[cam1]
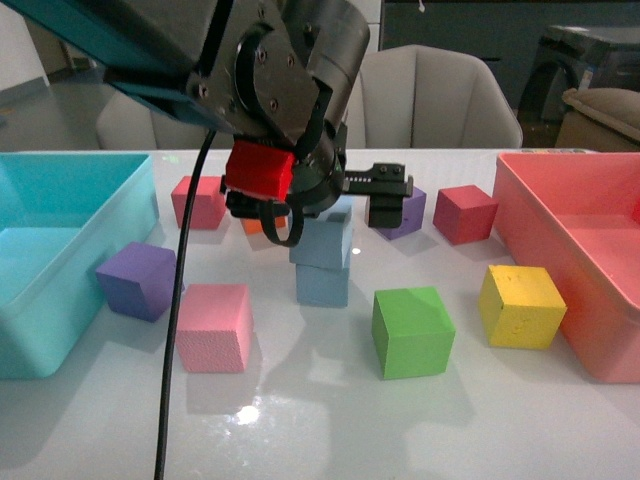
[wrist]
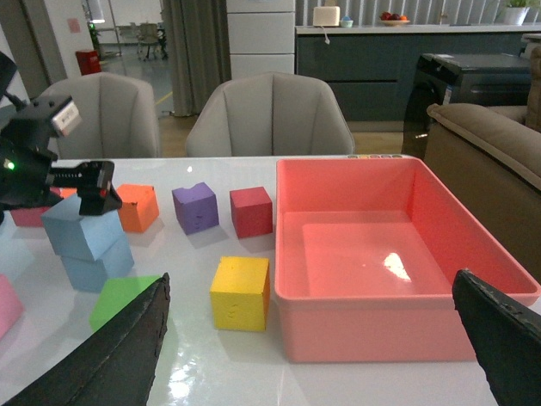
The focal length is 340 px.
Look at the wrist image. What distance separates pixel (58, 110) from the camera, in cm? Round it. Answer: 35 centimeters
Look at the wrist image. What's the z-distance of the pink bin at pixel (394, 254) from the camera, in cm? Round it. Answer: 52 centimeters
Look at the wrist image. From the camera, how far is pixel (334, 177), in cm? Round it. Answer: 60 centimeters
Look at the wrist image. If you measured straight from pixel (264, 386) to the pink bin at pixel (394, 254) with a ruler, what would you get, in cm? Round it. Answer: 28 centimeters
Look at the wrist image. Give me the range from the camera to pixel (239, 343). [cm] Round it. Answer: 39 centimeters
